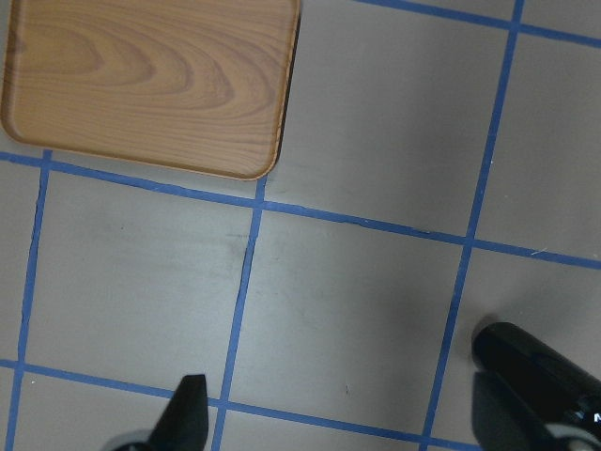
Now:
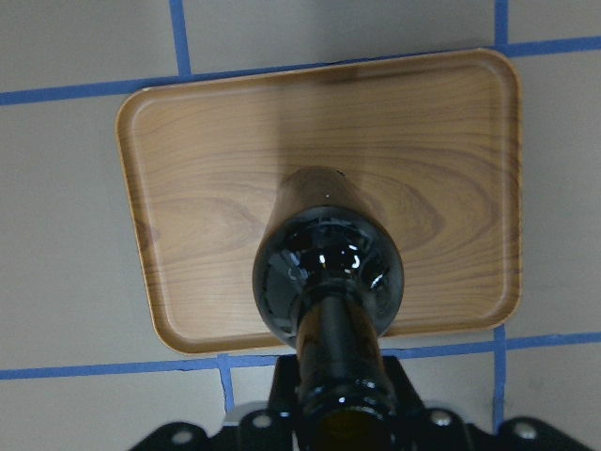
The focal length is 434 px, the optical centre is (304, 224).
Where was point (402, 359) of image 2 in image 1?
[181, 195]
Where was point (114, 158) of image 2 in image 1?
out of view
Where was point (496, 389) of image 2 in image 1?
[249, 240]
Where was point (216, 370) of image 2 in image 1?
[38, 169]
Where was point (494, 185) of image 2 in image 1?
[274, 76]
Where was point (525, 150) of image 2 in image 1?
[301, 58]
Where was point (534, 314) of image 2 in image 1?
[288, 185]
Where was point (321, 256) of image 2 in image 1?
out of view
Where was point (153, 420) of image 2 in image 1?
out of view
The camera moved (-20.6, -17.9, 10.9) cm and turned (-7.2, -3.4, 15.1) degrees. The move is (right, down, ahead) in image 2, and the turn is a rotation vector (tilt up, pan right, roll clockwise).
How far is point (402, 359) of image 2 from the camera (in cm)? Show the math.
In image 1: (181, 195)
Lens distortion: small
With the camera's turn undone = (181, 195) rotated by (7.2, 3.4, -15.1) degrees = (196, 171)
Disparity in x = 196 - 402 = -206 px
Pixels from centre = 196 - 304 = -108 px
Depth = (focal length · move right - pixels from centre · move ahead) / disparity = (434 · (-20.6) - (-108) · 10.9) / (-206) = (-8940.4 - (-1177.2)) / (-206) = -7763.2 / (-206) = 37.7 cm
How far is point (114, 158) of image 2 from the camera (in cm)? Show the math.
In image 1: out of view, so can't triangulate
Estimated depth ≈ 35.2 cm
